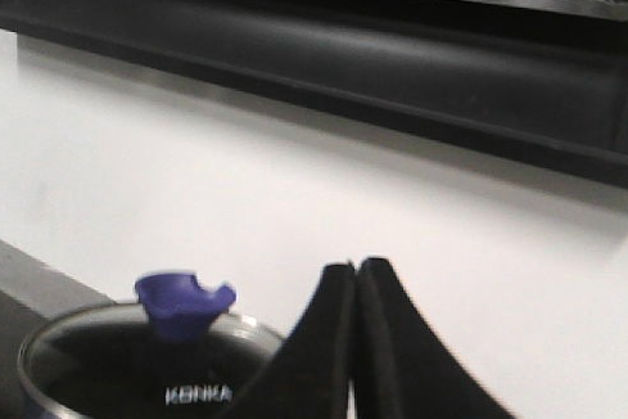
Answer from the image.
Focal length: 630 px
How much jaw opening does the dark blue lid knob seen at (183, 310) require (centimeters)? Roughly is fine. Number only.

5

